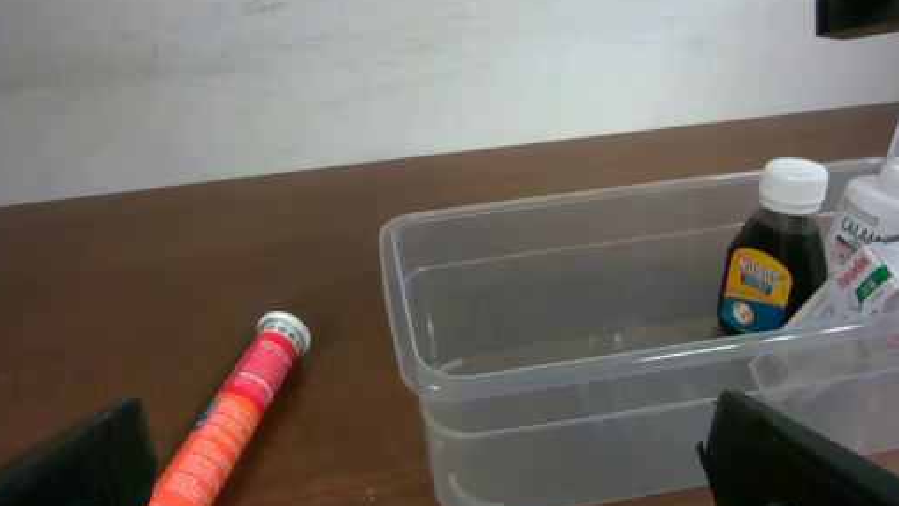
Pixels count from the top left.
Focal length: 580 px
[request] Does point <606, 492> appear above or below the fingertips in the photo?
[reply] below
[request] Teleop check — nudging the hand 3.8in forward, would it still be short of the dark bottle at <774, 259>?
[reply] yep
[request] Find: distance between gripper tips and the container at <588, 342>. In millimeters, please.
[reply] 290mm
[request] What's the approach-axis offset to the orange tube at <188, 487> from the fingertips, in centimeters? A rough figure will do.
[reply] 11cm
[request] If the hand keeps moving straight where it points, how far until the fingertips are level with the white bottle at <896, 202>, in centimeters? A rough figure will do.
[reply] 20cm
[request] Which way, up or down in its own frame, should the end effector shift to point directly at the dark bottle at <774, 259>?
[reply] down
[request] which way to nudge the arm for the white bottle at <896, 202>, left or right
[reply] right
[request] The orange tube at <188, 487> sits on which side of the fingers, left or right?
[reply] left
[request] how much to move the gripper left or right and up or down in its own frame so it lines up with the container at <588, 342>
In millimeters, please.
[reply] 97mm to the right, then 156mm down
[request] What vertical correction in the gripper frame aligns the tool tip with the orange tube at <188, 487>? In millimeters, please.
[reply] 149mm down
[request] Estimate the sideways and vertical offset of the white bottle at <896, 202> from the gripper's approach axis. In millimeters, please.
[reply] 243mm to the right, then 50mm down
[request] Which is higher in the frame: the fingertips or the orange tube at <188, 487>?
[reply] the fingertips
